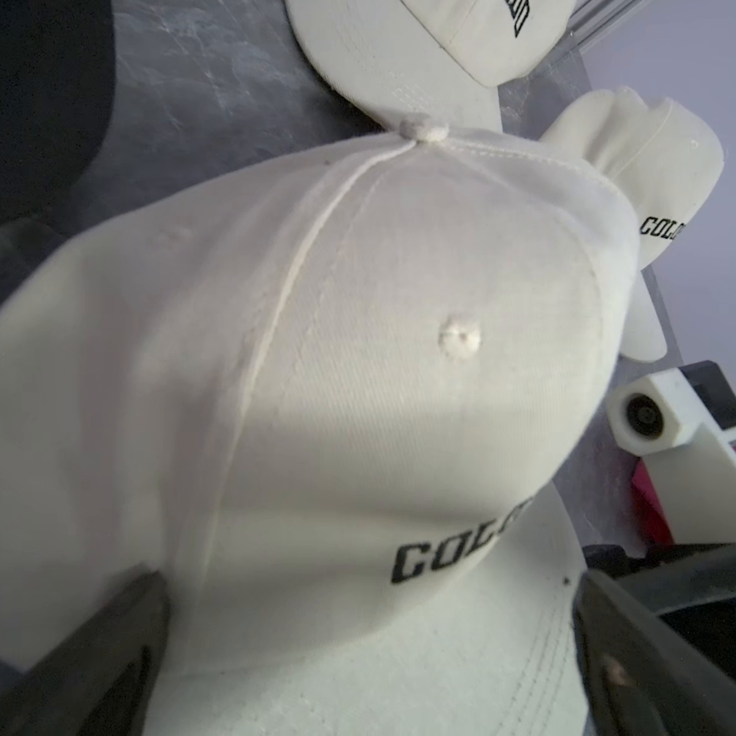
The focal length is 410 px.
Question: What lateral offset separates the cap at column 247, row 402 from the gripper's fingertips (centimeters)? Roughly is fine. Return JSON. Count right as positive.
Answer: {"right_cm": -2}

